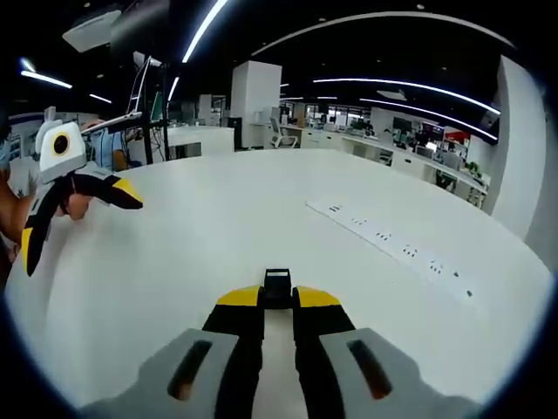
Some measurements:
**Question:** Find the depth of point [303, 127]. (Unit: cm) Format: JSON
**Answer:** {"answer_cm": 302.9}

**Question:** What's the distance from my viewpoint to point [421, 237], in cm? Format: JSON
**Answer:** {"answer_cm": 20.5}

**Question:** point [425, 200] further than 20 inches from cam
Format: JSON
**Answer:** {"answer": false}

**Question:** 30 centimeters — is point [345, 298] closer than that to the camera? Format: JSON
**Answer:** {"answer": true}

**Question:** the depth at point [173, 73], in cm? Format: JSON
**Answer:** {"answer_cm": 360.0}

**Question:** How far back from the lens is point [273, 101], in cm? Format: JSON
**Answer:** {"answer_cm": 436.9}

